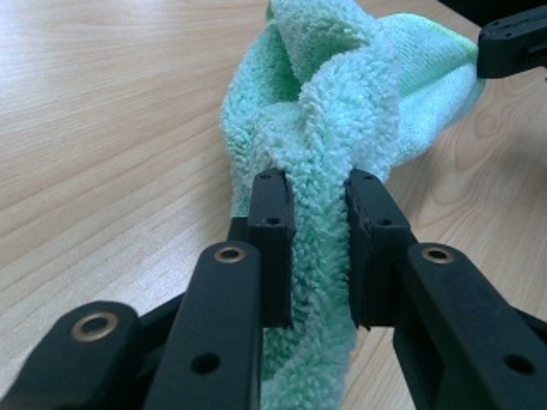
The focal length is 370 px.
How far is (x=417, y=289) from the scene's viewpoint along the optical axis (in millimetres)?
66

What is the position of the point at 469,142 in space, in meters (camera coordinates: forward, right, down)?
(0.274, 0.148, -0.047)

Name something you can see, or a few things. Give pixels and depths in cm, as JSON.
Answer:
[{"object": "cloth", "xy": [329, 94], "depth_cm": 11.1}]

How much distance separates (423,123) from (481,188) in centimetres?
10.5

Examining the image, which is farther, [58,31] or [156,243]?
[58,31]

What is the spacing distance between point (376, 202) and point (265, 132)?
0.046 m

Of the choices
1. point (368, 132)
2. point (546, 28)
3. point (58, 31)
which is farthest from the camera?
point (58, 31)

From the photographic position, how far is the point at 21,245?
0.473ft

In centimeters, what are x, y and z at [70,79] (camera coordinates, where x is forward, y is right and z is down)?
(20.3, -10.9, -6.8)

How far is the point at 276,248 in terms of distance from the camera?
0.265ft

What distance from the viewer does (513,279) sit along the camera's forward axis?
200 millimetres

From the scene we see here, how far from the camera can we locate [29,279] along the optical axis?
138 millimetres

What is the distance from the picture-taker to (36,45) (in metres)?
0.213

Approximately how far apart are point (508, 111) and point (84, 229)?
0.346 metres

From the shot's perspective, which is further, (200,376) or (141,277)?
(141,277)

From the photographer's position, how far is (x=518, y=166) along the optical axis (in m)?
0.273

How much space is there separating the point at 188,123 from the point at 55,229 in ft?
0.287

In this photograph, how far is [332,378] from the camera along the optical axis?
0.088 meters
